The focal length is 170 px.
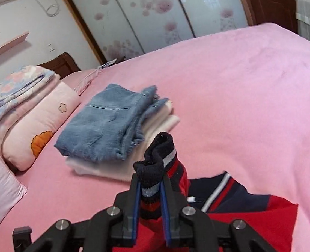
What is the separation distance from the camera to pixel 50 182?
47.8 cm

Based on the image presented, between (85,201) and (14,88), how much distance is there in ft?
2.484

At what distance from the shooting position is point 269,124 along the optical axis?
0.311 metres

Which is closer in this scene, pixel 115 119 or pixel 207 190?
pixel 207 190

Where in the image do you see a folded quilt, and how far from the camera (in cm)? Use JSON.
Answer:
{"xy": [15, 93], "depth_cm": 62.9}

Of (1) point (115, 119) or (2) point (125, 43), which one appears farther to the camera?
(2) point (125, 43)

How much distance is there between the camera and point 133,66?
47.02 inches

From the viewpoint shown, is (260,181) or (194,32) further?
(194,32)

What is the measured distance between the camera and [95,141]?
1.290ft

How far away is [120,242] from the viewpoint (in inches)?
2.35

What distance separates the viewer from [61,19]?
160.9cm

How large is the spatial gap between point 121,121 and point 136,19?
6.256ft

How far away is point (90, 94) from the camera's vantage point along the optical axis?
1089 mm

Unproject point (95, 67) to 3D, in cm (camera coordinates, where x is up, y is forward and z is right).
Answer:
(85.1, 218.9, -84.2)

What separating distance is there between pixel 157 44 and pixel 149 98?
1803mm

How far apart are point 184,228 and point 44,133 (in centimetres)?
89.3

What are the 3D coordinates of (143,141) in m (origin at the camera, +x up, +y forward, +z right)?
(-0.035, 0.385, -0.027)

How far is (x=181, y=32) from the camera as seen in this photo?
1754mm
